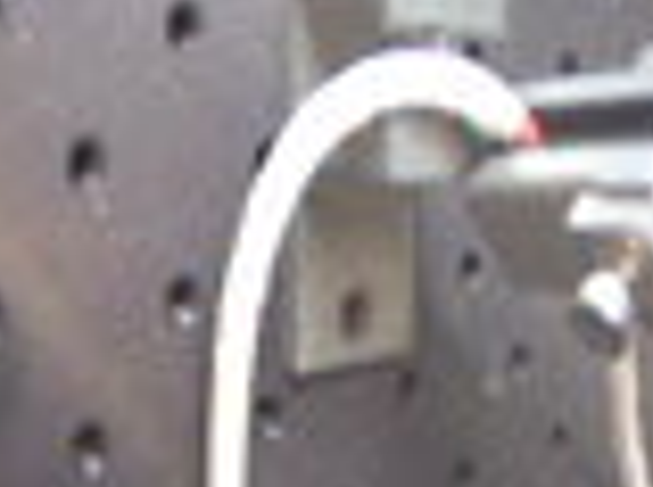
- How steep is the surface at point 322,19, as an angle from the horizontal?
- 88°
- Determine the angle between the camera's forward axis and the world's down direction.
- 38°
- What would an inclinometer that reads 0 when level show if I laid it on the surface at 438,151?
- 5°
